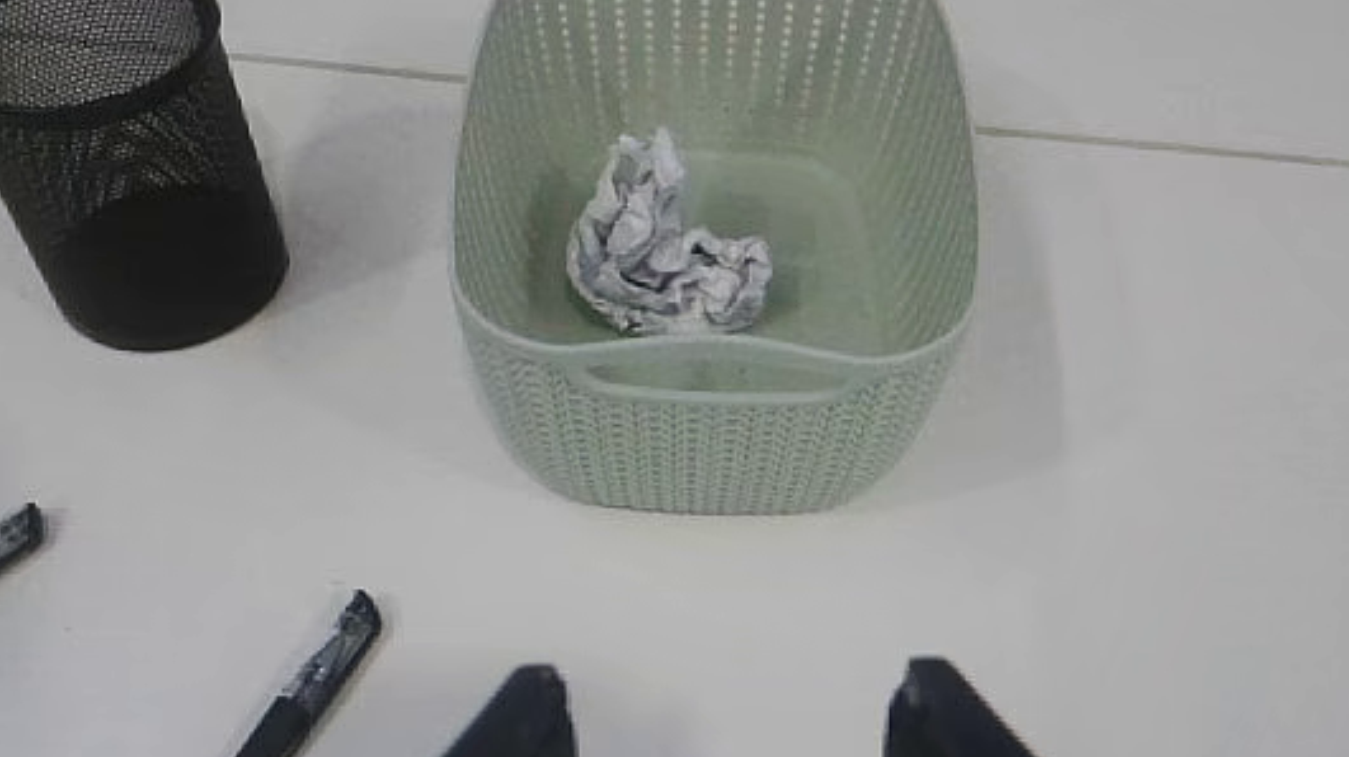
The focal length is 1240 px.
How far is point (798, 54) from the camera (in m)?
0.481
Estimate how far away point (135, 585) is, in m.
0.381
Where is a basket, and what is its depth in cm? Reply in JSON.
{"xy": [801, 85], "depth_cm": 49.0}
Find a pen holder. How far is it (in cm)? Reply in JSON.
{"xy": [80, 67], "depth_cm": 42.7}
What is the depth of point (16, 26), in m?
0.403
